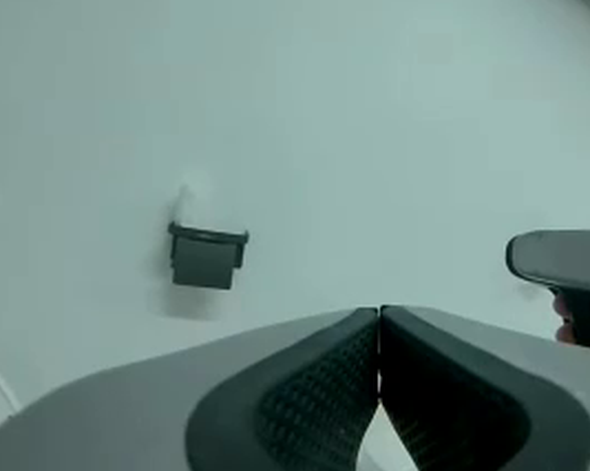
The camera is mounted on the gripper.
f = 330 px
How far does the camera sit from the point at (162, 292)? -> 88.8 centimeters
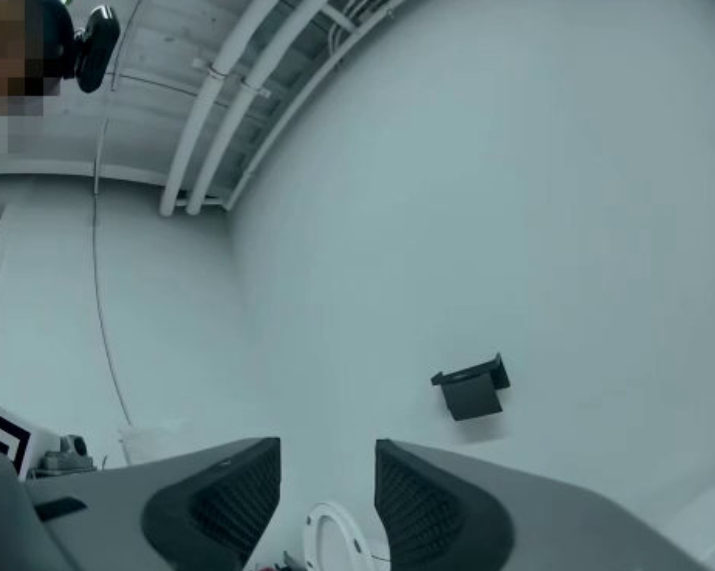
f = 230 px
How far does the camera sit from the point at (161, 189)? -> 146.3 centimeters
